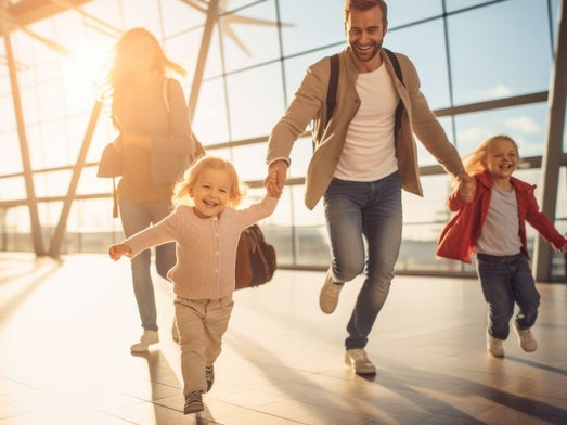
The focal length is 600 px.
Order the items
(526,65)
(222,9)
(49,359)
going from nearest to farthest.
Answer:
1. (49,359)
2. (526,65)
3. (222,9)

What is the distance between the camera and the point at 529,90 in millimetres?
8350

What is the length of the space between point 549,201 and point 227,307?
649 cm

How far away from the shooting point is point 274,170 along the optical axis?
245 centimetres

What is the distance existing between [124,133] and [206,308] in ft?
4.99

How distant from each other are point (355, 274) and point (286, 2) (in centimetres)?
963

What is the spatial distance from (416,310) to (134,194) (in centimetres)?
299

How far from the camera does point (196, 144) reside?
377cm

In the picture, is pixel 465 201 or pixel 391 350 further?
pixel 391 350

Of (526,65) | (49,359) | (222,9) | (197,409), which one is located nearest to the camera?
(197,409)

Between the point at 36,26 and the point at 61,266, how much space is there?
7.94m

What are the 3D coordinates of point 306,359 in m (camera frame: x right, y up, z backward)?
(0.13, -0.81, -3.32)

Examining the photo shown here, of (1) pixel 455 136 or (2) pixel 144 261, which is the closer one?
(2) pixel 144 261

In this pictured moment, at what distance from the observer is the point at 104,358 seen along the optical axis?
3409 mm

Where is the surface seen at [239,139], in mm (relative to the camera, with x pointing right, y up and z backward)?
(-901, 1485, -12167)

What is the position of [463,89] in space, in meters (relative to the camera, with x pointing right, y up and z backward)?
(2.69, 1.84, -8.95)

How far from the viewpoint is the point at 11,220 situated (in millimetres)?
20901

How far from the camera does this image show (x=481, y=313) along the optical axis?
5.11 m

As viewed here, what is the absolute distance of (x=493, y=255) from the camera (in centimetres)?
329

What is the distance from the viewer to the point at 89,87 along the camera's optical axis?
16.5 meters

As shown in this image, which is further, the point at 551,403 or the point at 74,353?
the point at 74,353

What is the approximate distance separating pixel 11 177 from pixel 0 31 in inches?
181

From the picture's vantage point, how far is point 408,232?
10104 millimetres
